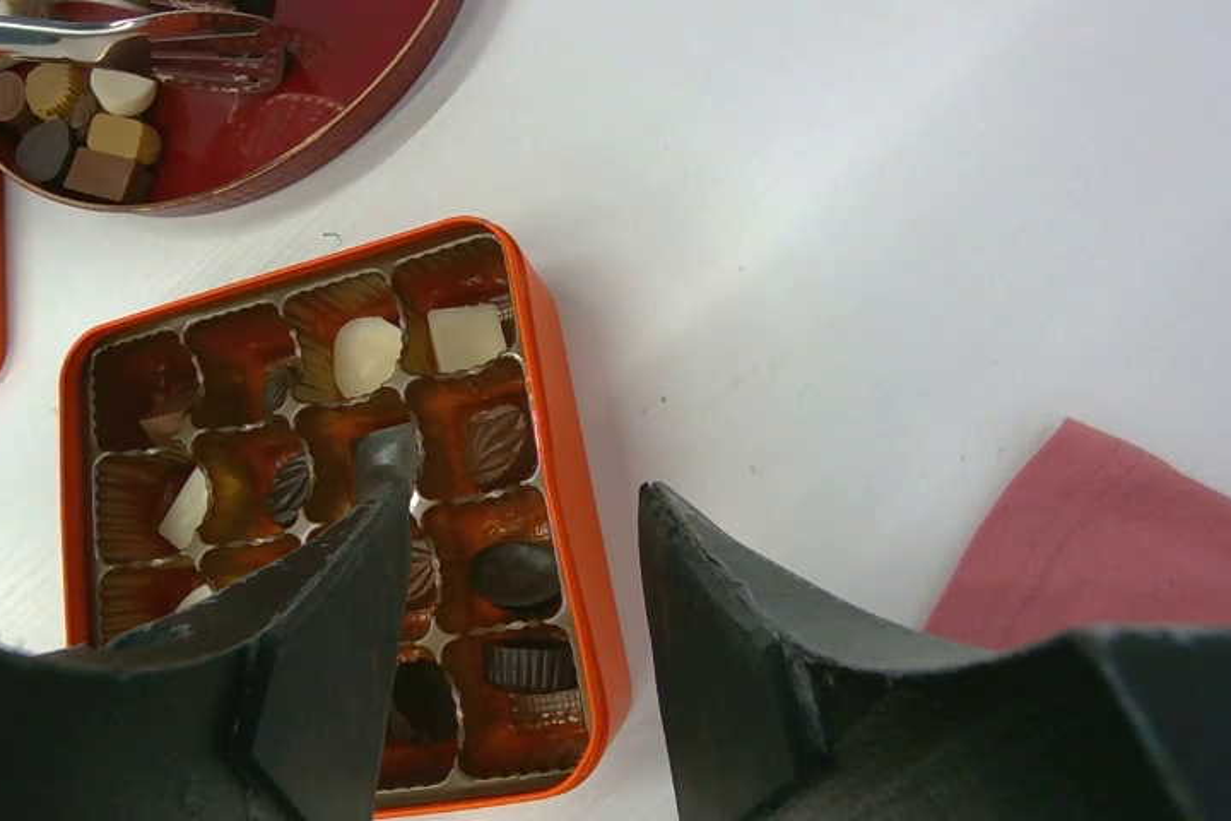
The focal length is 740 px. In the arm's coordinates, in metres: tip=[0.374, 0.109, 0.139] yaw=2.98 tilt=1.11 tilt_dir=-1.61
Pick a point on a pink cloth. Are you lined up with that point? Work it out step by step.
Pink cloth: pixel (1110, 543)
Where the gripper would land if lowered straight down: (594, 524)
Gap right in the image ≈ 0.160 m
Gap up in the image ≈ -0.006 m
Image right, in the arm's axes = (cos(yaw), sin(yaw)) = (cos(2.98), sin(2.98)) = (-0.987, 0.161)
Image up, in the arm's axes = (-sin(yaw), cos(yaw)) = (-0.161, -0.987)
Move = gap right · image right + gap up · image up = 0.160 · (-0.987, 0.161) + (-0.006) · (-0.161, -0.987) = (-0.157, 0.032) m
Goal = tip + move = (0.374, 0.109) + (-0.157, 0.032) = (0.217, 0.141) m
Length of the move = √((-0.157)² + 0.032²) = 0.160 m
Lined up (within 0.02 m)? 0.160 ≥ 0.02, so no
